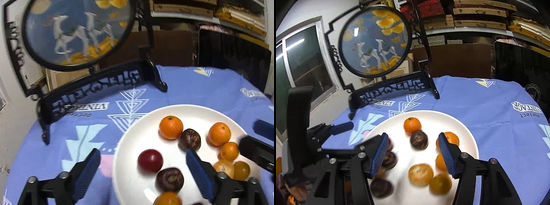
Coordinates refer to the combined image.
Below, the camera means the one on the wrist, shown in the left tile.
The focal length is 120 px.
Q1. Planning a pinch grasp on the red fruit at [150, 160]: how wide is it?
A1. The width across the red fruit at [150, 160] works out to 0.037m.

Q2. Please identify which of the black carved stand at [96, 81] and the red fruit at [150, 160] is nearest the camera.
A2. Of the black carved stand at [96, 81] and the red fruit at [150, 160], the one in front from the camera's view is the red fruit.

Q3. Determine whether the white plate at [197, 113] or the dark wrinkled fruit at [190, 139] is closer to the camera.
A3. Between the dark wrinkled fruit at [190, 139] and the white plate at [197, 113], the nearer to the camera turns out to be the dark wrinkled fruit.

